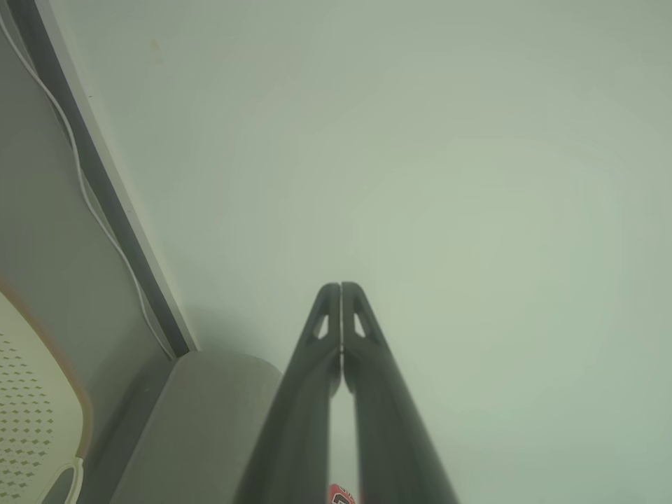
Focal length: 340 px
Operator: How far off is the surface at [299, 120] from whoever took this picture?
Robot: Around 593mm.
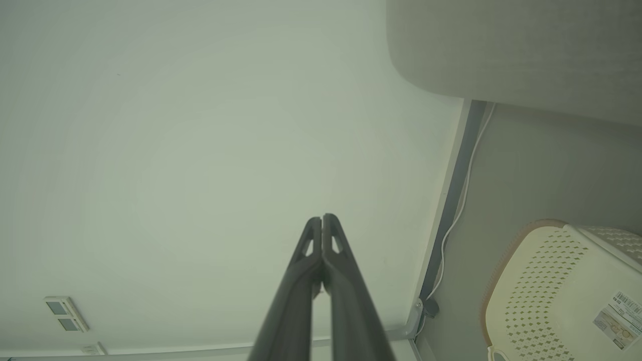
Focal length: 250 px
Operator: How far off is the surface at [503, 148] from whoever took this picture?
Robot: Around 600mm.
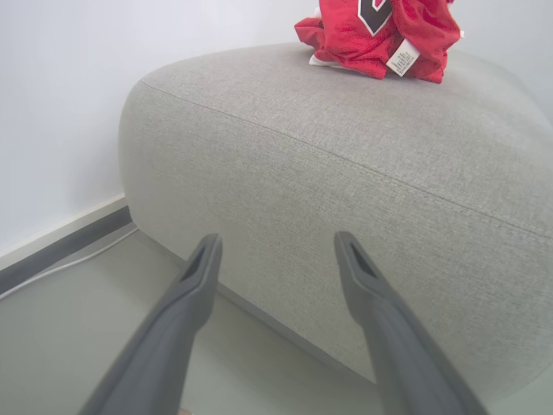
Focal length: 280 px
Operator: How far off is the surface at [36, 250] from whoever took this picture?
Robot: Around 491mm.
